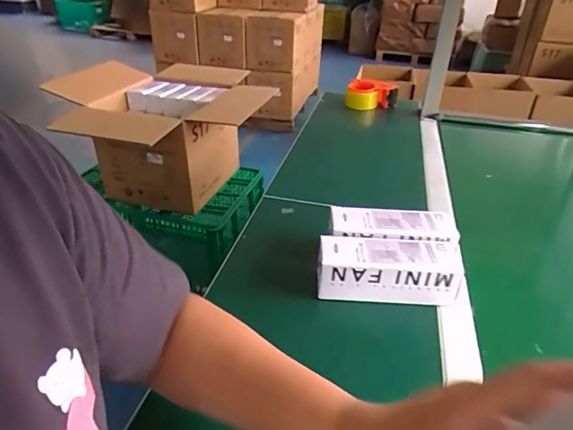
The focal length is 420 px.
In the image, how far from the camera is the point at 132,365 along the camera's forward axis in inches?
12.23

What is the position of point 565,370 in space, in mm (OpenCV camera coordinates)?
(153, 85, 230)

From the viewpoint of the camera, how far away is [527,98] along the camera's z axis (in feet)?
6.808

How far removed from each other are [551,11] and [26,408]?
238.0cm

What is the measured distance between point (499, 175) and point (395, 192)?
0.323 m

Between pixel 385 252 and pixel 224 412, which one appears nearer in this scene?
pixel 224 412

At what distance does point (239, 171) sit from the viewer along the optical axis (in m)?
1.706

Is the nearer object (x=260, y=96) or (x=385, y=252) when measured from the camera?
(x=385, y=252)

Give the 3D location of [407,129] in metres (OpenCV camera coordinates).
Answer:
(0.359, -0.254, 1.248)

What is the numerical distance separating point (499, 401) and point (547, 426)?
27mm

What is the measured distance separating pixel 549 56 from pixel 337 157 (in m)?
1.431

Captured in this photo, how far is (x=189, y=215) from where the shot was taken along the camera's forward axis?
1.369 m

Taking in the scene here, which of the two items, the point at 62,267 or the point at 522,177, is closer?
the point at 62,267

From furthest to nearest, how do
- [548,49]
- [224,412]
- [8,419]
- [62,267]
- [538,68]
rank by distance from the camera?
[538,68], [548,49], [224,412], [62,267], [8,419]

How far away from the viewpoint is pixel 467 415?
0.775 ft

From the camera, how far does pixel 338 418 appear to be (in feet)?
0.909

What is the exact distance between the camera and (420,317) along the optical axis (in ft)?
1.801

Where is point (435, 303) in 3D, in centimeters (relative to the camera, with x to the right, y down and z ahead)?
(19.3, 11.5, 54.5)

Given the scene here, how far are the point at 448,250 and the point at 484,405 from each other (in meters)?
0.333

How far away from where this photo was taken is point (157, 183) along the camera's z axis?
1.367 metres

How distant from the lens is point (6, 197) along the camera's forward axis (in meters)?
0.208

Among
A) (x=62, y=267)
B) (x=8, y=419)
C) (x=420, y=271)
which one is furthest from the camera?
(x=420, y=271)

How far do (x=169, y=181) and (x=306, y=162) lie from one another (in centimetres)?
56.4
